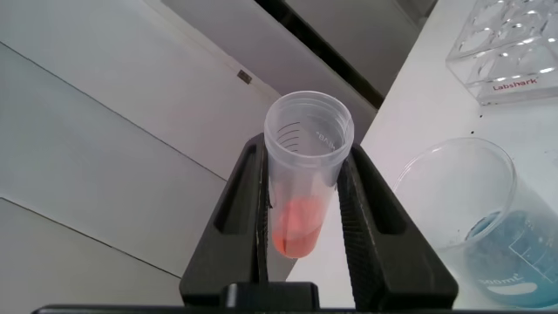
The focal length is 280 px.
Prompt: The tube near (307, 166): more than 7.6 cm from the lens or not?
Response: Yes.

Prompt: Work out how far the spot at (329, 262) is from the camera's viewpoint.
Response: Roughly 36.9 cm.

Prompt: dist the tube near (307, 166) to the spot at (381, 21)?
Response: Roughly 168.2 cm.

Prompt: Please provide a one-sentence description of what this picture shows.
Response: A black gripper holds an open translucent tube containing pinkish-red liquid, near a clear beaker with blue liquid and a transparent rack on a white surface.

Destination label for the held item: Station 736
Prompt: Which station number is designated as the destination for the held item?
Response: The designated destination is Station 736.

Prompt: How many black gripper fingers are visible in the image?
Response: Two black gripper fingers are visible.

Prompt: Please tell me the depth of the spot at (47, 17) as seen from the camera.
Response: Roughly 79.9 cm.

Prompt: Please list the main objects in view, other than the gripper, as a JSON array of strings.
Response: ["translucent tube with pinkish-red liquid", "clear beaker with blue liquid", "transparent rack", "white work surface"]

